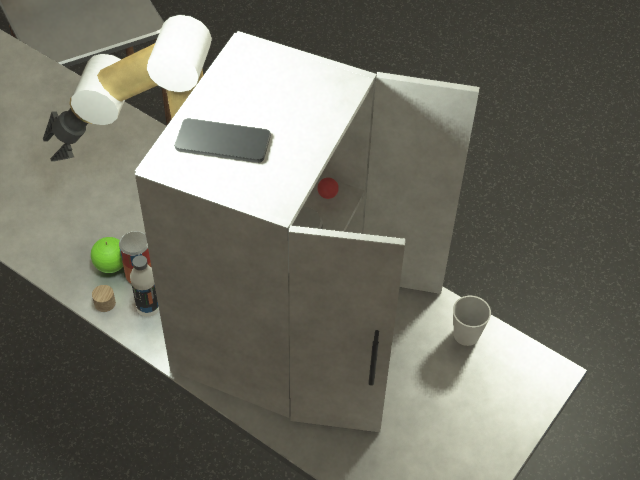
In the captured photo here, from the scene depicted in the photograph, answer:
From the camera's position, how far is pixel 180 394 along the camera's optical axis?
10.197 ft

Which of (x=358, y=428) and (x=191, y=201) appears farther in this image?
(x=358, y=428)

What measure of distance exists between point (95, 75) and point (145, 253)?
1.308 ft

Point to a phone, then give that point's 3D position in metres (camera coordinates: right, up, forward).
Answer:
[222, 140], at (-0.165, 0.168, 1.816)

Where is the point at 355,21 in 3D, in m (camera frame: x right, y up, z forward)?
(0.136, 0.839, 4.121)

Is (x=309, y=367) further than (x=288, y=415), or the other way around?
(x=288, y=415)

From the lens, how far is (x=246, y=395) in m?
2.213

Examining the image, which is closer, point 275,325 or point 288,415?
point 275,325

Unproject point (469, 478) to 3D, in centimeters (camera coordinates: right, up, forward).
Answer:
(29.7, -47.4, 213.4)

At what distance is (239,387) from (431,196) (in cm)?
55.2

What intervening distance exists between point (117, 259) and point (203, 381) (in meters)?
0.353

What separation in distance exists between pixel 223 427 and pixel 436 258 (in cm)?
103.0

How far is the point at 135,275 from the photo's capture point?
88.78 inches

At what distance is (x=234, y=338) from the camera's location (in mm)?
2054

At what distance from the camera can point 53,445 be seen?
3001mm

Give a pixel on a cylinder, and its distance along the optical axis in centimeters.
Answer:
(103, 298), 233.7 centimeters

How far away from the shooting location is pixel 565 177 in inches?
143.68

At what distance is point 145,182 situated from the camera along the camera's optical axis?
1.782 m

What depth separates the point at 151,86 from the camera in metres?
2.128
